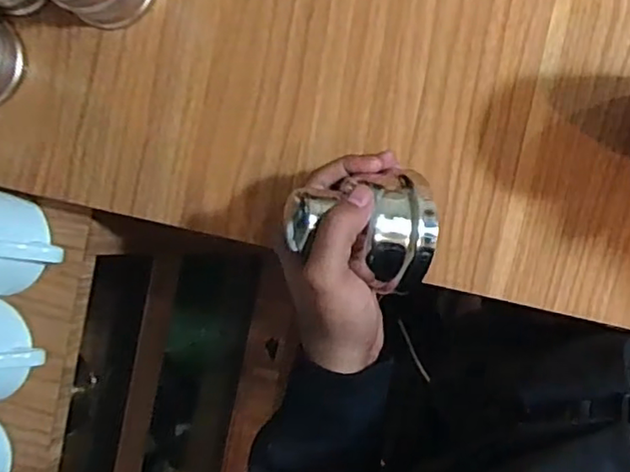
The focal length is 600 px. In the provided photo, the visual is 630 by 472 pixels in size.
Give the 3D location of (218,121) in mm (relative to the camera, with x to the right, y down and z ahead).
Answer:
(-68, -85, 490)

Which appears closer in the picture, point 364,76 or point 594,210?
point 594,210

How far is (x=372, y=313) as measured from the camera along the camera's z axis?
37.4cm

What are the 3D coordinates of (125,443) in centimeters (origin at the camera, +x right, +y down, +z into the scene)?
(-20.5, 23.4, 71.7)

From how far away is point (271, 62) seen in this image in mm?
482

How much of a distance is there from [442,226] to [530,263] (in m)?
0.071

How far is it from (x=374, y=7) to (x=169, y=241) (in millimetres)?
362

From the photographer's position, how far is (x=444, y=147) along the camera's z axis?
441mm

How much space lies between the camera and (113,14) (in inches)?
20.09

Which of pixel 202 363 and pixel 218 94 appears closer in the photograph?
pixel 218 94

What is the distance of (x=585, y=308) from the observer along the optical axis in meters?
0.406

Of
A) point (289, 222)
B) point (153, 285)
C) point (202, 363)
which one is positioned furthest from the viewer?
point (202, 363)

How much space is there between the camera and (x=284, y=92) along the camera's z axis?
1.570 ft

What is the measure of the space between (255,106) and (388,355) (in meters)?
0.213

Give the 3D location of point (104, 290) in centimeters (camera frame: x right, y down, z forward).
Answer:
(-20.9, 5.8, 67.9)

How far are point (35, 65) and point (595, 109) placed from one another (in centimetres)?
43.7

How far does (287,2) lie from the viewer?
481mm

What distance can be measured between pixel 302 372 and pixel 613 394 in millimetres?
196

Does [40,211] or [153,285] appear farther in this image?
[153,285]

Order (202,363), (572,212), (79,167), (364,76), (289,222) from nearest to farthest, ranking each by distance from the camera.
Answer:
(289,222) < (572,212) < (364,76) < (79,167) < (202,363)

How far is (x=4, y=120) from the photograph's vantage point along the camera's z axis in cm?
55.1

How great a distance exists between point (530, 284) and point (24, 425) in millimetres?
446

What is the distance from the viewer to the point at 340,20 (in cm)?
47.0
